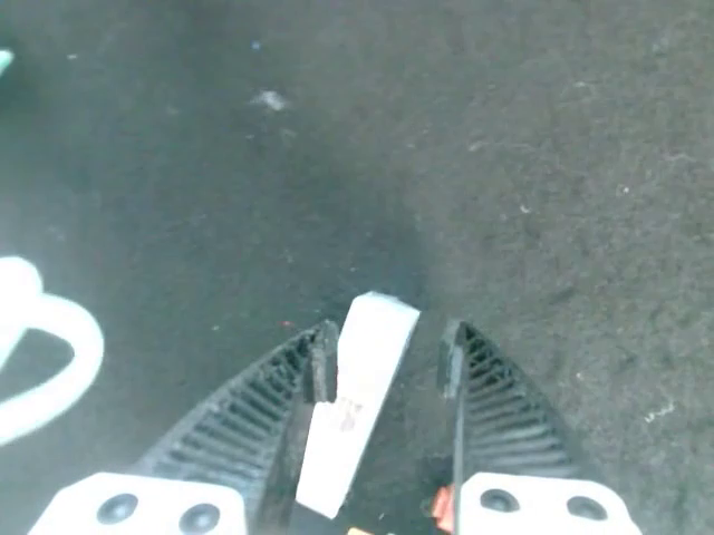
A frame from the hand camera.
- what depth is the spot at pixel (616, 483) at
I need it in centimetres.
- Roughly 14.0 cm
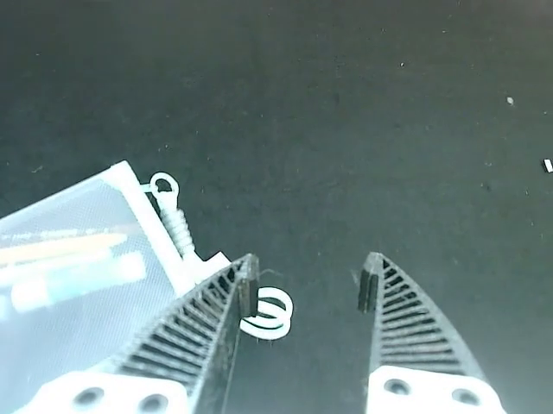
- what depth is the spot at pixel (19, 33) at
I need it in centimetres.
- Roughly 33.9 cm
